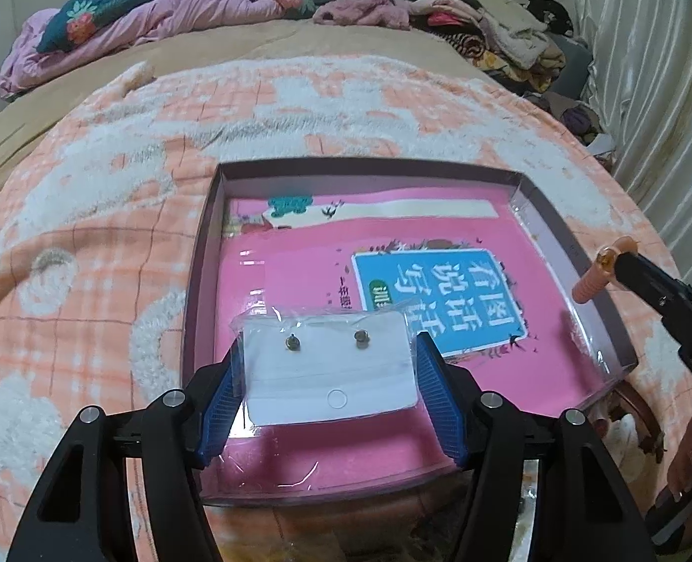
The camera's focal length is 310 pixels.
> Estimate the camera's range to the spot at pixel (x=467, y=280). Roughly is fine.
Roughly 9 inches from the viewpoint.
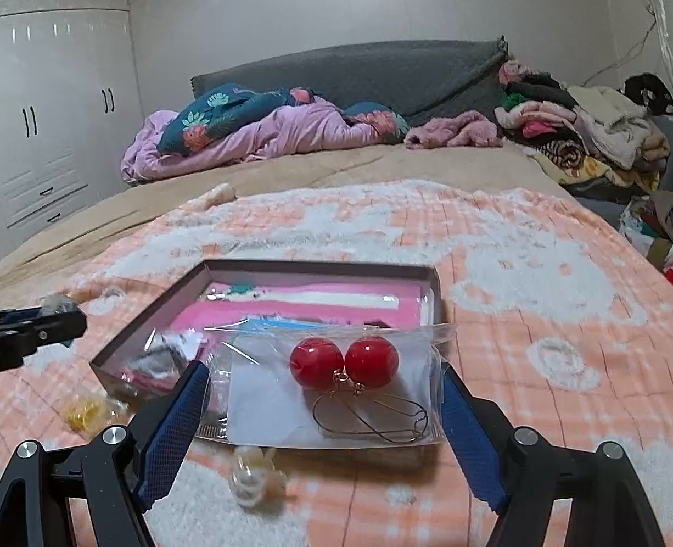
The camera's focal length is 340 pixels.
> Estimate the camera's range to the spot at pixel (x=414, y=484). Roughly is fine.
Roughly 7 inches from the viewpoint.
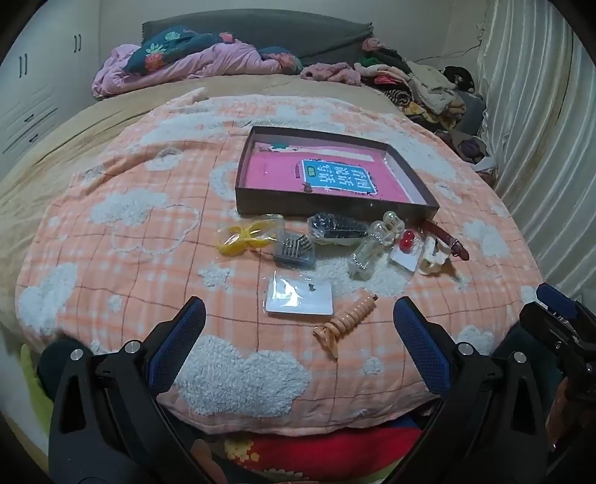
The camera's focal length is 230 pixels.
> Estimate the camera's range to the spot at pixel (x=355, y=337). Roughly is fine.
Roughly 8 inches from the viewpoint.
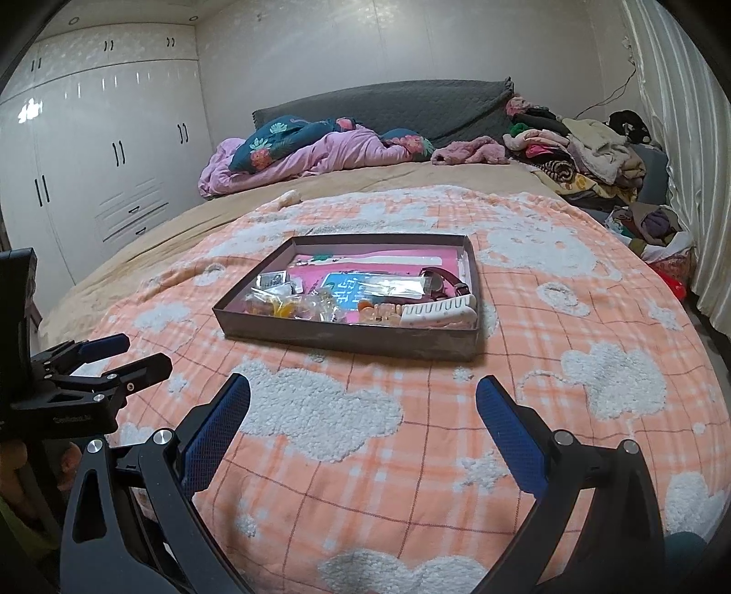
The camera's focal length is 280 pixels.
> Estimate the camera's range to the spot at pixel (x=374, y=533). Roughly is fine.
Roughly 5 inches from the viewpoint.
